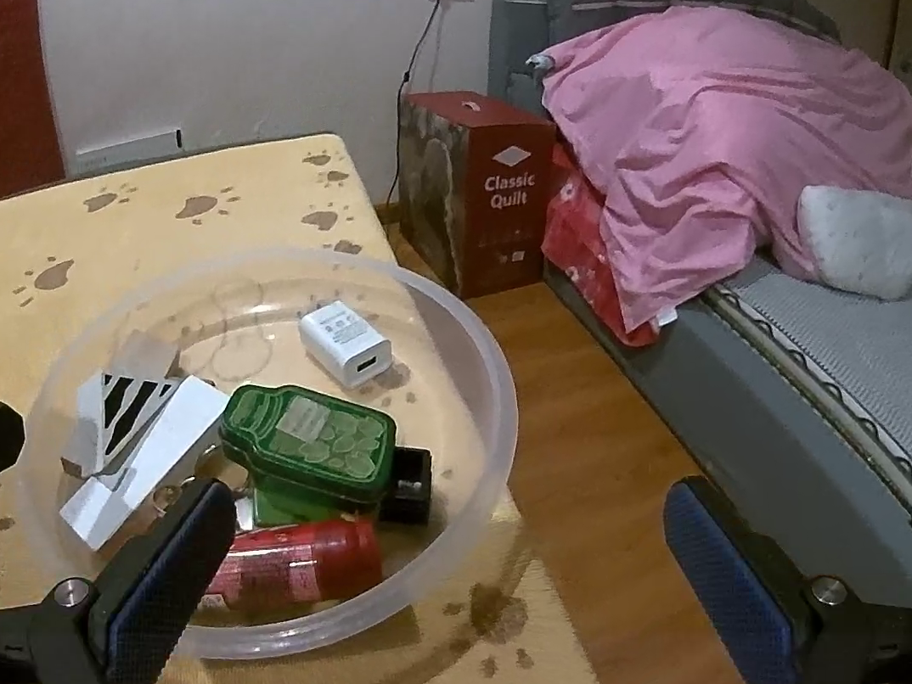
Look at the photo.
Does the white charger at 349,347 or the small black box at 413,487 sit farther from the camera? white charger
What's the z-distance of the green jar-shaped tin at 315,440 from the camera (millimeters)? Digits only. 185
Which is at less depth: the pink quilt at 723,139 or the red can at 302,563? red can
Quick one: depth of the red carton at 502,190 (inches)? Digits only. 55.5
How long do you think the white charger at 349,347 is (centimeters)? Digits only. 4.8
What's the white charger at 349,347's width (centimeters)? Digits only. 3.2
